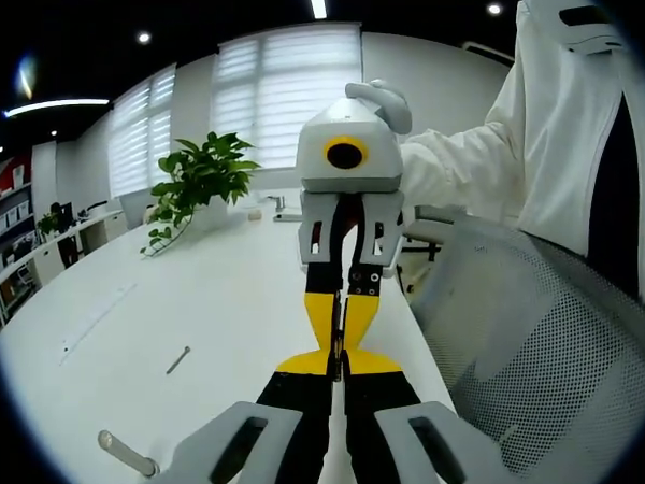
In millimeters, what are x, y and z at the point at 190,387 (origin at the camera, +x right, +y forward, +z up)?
(-150, 184, -159)

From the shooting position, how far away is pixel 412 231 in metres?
1.609

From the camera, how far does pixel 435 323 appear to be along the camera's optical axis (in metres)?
0.272

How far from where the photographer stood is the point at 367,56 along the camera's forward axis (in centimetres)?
182.3

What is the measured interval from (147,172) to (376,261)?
348.3 centimetres

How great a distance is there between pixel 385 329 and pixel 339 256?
6.72 inches

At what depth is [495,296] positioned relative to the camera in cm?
20.5

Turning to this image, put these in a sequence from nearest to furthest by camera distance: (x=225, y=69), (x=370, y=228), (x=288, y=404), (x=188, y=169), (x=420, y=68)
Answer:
(x=288, y=404) < (x=370, y=228) < (x=188, y=169) < (x=420, y=68) < (x=225, y=69)

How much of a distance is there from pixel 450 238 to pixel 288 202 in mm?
1003

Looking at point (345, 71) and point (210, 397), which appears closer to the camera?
point (210, 397)

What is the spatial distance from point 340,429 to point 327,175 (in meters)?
0.212

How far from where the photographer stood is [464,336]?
8.87 inches

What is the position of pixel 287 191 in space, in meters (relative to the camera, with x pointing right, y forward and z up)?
(-0.256, 1.633, 0.366)

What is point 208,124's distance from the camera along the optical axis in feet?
7.096

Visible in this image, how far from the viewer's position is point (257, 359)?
0.236 m

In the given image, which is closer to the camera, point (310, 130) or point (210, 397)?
point (310, 130)

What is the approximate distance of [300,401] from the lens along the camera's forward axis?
6.6cm

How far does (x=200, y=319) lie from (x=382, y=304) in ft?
0.932

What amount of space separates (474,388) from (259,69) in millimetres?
2887

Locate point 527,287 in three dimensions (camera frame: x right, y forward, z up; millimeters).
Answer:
(219, 168, -47)

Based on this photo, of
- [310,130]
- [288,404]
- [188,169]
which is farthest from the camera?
[188,169]

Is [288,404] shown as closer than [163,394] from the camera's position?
Yes

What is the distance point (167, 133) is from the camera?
221.5 cm
